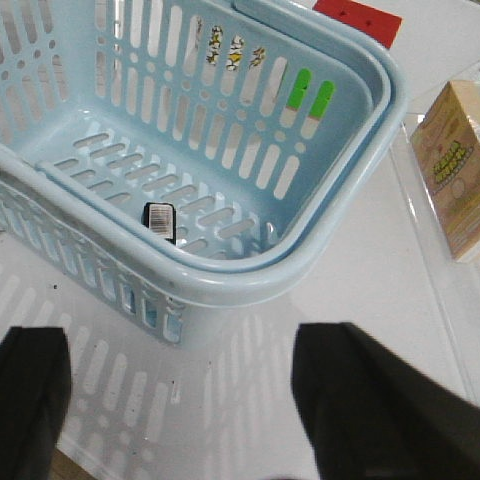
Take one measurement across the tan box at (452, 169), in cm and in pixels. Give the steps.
Physical size ≈ 16.4 cm
Edges: (452, 81), (452, 255)
Size in pixels = 255 - 81 = 174 px
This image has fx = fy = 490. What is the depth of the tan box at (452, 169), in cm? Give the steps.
Depth = focal length * physical size / size in pixels = 490 * 16.4 / 174 = 46.2 cm
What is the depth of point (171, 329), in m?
0.360
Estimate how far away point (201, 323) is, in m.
0.325
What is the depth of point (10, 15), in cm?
39.1
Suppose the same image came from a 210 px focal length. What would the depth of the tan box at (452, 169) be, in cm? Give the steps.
Depth = focal length * physical size / size in pixels = 210 * 16.4 / 174 = 19.8 cm
